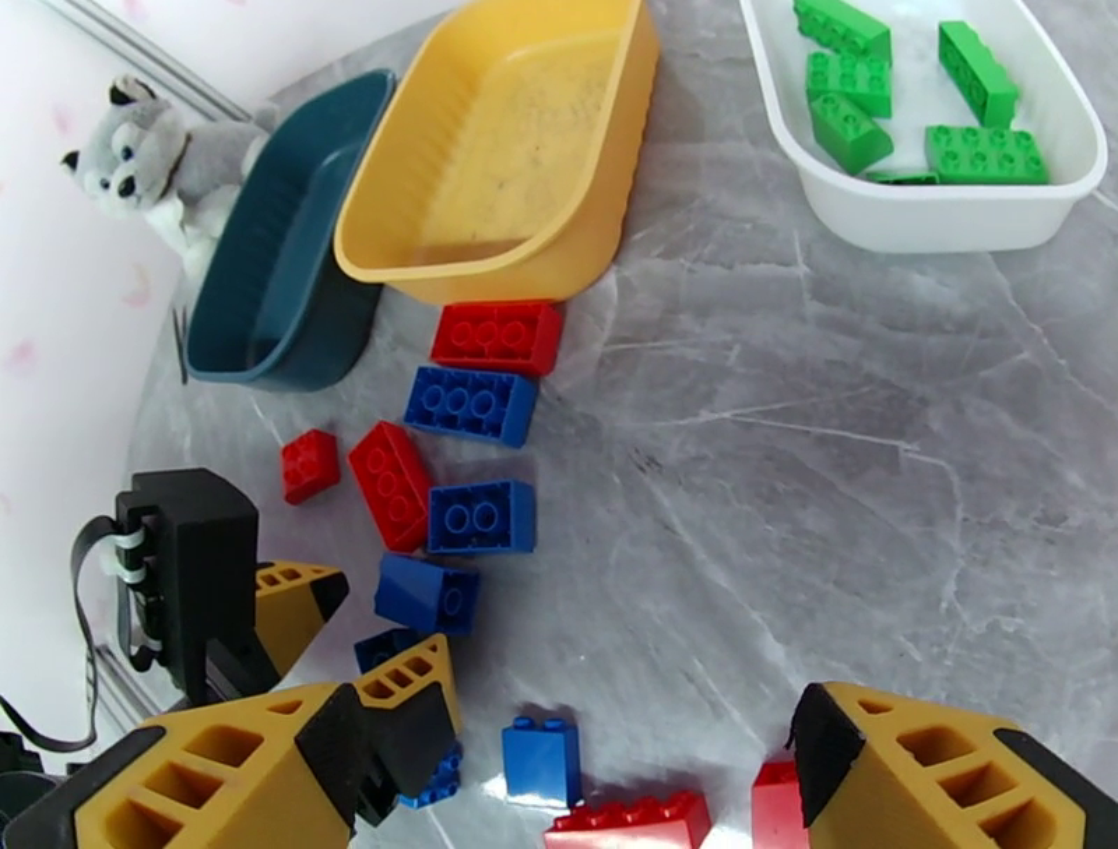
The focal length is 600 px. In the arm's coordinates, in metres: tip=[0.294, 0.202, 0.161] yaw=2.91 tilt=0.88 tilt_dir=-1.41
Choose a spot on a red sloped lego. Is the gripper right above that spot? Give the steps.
Red sloped lego: pixel (386, 464)
Going straight down, the gripper lands at: (737, 652)
Gap right in the picture ≈ -0.170 m
Gap up in the picture ≈ 0.093 m
Picture right, in the arm's axes = (cos(yaw), sin(yaw)) = (cos(2.91), sin(2.91)) = (-0.973, 0.230)
Picture up, in the arm's axes = (-sin(yaw), cos(yaw)) = (-0.230, -0.973)
Move = gap right · picture right + gap up · picture up = -0.170 · (-0.973, 0.230) + 0.093 · (-0.230, -0.973) = (0.144, -0.130) m
New position = tip + move = (0.294, 0.202) + (0.144, -0.130) = (0.438, 0.072) m
Distance to move = √(0.144² + (-0.130)²) = 0.194 m
Lined up (within 0.02 m)? 0.194 ≥ 0.02, so no
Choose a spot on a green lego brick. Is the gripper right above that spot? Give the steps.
Green lego brick: pixel (987, 90)
Going straight down, the gripper lands at: (737, 652)
Gap right in the picture ≈ 0.172 m
Gap up in the picture ≈ 0.238 m
Picture right, in the arm's axes = (cos(yaw), sin(yaw)) = (cos(2.91), sin(2.91)) = (-0.973, 0.230)
Picture up, in the arm's axes = (-sin(yaw), cos(yaw)) = (-0.230, -0.973)
Move = gap right · picture right + gap up · picture up = 0.172 · (-0.973, 0.230) + 0.238 · (-0.230, -0.973) = (-0.222, -0.192) m
New position = tip + move = (0.294, 0.202) + (-0.222, -0.192) = (0.072, 0.010) m
Distance to move = √((-0.222)² + (-0.192)²) = 0.294 m
Lined up (within 0.02 m)? 0.294 ≥ 0.02, so no
